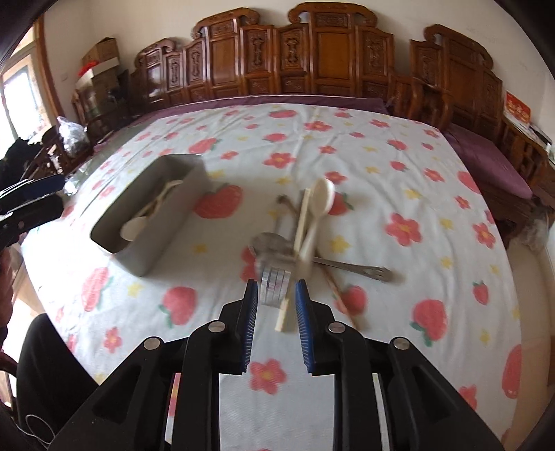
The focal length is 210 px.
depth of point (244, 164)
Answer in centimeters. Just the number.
37.6
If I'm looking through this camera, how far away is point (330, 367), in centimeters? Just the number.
6.6
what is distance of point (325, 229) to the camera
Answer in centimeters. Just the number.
26.3
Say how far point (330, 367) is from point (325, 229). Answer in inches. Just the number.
8.2
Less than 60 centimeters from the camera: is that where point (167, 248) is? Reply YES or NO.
YES.
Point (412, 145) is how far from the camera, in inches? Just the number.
15.5
